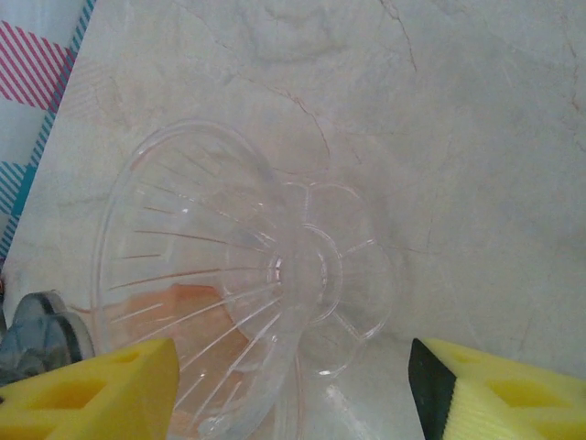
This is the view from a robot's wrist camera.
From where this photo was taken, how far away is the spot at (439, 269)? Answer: About 14.4 cm.
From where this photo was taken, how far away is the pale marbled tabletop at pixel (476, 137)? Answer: About 14.0 cm.
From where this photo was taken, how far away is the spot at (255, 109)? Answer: About 21.5 cm.
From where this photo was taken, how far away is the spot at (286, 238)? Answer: About 18.2 cm.
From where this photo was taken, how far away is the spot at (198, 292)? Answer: About 20.1 cm.
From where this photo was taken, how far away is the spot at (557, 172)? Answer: About 12.3 cm.
